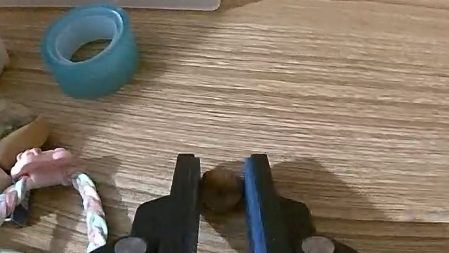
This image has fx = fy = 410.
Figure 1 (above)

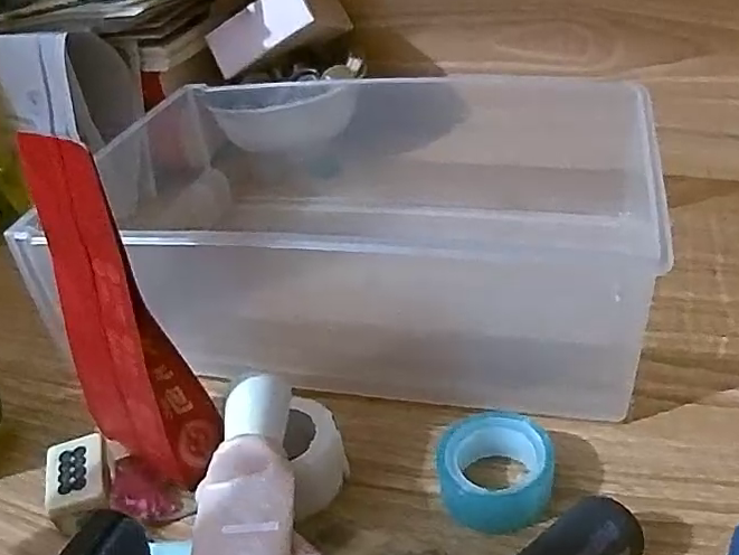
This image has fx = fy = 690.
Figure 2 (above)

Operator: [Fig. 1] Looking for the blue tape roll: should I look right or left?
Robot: left
